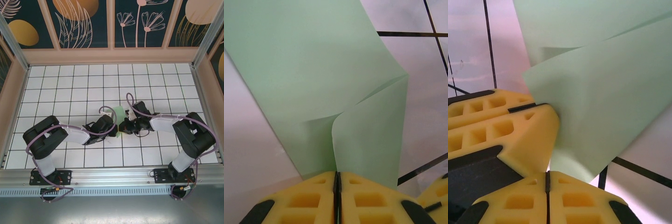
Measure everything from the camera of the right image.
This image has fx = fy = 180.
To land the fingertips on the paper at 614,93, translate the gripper twenty-eight millimetres to the right, forty-five millimetres up and seven millimetres forward.
